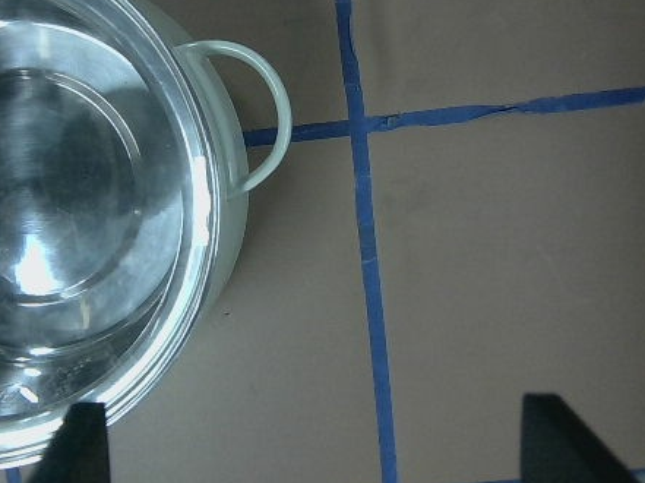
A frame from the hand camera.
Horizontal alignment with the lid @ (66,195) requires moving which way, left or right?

left

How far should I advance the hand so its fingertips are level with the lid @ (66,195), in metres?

~0.236 m

